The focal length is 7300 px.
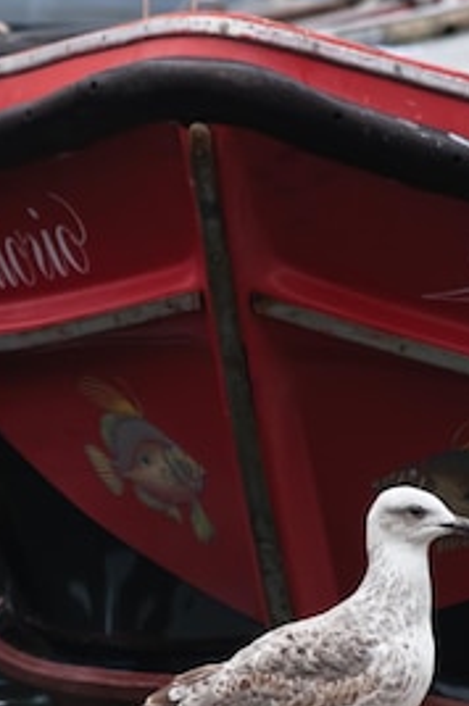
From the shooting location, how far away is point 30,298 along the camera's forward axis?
50.1 feet

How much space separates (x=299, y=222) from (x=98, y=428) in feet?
5.46

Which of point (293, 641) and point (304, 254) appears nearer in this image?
point (293, 641)

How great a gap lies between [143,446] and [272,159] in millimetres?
1708

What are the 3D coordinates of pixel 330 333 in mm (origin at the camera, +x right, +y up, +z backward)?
(189, 39, -14319)

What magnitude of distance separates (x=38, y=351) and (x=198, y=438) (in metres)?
0.53

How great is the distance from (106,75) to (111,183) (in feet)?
1.97

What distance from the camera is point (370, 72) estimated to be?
13606 mm

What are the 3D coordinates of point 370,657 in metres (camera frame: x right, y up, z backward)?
(0.19, -0.42, -10.01)

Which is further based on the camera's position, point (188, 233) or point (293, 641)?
point (188, 233)

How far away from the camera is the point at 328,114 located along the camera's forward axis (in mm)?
13427

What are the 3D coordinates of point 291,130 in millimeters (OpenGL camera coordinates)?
(105, 411, -13482)

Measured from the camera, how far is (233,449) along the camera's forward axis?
1482 cm

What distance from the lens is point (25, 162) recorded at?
14376 mm

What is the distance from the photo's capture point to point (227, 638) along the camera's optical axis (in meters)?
15.7

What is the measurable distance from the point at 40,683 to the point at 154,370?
1.76 meters

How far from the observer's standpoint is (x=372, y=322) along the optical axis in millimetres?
14233

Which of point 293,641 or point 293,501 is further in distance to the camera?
point 293,501

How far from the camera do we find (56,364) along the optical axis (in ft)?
50.8

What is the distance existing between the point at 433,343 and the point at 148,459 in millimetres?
1343

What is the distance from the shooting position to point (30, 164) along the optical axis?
14.4 m
